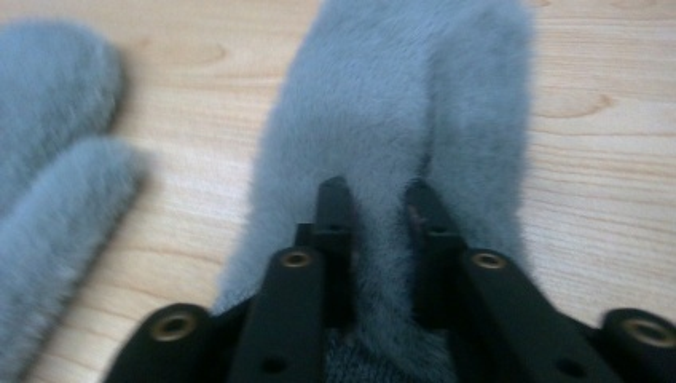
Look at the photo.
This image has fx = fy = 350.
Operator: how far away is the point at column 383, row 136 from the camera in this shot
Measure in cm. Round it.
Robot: about 11 centimeters
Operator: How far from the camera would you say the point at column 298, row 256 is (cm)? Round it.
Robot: about 7 centimeters
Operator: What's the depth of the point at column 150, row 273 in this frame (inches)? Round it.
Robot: about 5 inches
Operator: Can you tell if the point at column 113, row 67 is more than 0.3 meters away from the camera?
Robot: no
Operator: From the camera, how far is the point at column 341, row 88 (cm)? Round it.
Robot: about 12 centimeters
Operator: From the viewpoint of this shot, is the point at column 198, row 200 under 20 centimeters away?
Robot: yes
